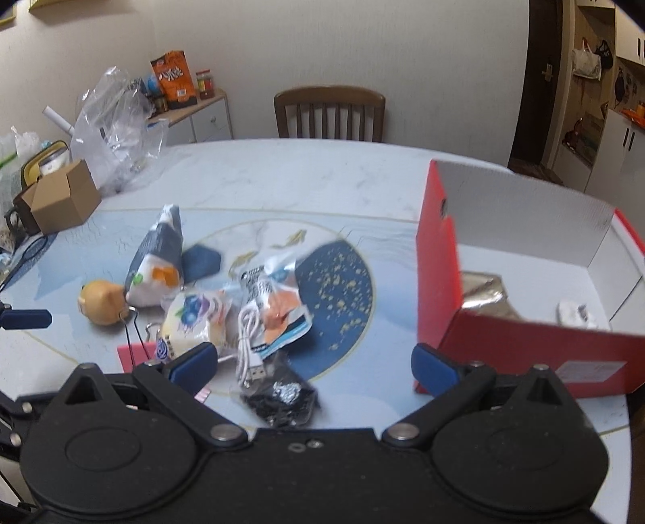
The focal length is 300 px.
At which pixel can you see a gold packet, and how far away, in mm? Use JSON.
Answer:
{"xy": [486, 296], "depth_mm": 233}

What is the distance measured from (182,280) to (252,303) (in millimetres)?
92

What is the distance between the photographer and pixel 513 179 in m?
0.27

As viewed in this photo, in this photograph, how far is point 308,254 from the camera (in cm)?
35.0

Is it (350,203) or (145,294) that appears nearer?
(145,294)

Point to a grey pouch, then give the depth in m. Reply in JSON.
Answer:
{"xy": [155, 258], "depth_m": 0.270}

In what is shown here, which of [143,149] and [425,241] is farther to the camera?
[143,149]

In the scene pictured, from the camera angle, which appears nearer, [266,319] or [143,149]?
[266,319]

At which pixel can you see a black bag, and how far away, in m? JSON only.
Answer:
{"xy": [281, 395], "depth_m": 0.198}

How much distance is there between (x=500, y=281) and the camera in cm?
24.3

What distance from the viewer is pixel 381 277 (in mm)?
319

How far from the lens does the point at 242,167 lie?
0.55 metres

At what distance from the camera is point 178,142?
90.7 cm

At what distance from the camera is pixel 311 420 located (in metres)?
0.21

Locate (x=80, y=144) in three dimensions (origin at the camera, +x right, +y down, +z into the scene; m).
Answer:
(-0.491, -0.272, 0.436)

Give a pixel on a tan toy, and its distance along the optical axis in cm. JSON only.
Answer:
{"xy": [102, 302], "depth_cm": 25.2}

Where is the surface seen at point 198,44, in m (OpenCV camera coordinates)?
(-0.526, -1.032, 0.971)

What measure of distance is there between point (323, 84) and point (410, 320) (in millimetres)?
1142

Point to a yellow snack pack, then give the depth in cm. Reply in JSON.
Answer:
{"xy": [191, 322], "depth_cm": 22.8}

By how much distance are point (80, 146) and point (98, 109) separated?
4.50 inches

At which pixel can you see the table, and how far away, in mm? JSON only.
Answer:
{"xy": [322, 173], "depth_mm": 504}

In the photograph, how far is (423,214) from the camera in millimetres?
316

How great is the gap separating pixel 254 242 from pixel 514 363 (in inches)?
12.35
